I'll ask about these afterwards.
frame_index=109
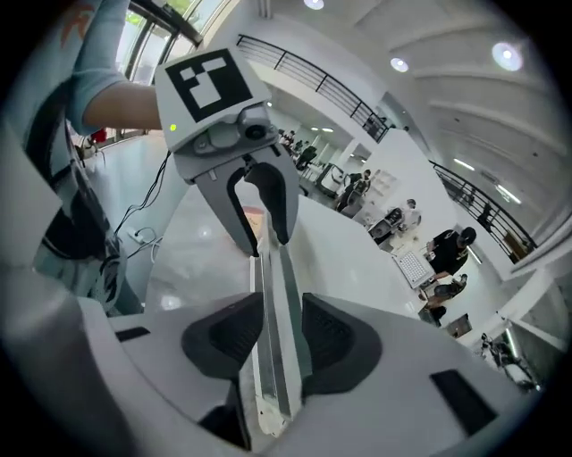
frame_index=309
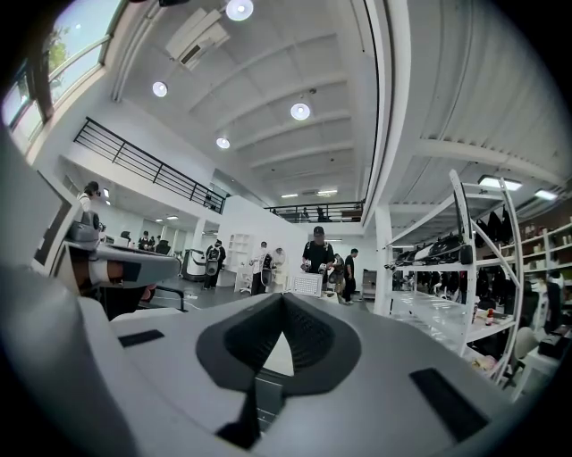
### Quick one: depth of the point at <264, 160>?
6.17 metres

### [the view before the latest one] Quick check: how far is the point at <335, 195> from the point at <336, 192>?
0.11 metres

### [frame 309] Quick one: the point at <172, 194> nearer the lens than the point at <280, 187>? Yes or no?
yes

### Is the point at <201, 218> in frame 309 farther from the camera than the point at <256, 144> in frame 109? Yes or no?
yes

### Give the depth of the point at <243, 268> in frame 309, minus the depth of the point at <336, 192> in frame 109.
-0.66 metres

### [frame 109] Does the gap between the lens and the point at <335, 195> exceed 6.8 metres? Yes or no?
no

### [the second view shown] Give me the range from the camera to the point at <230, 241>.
4.68 metres

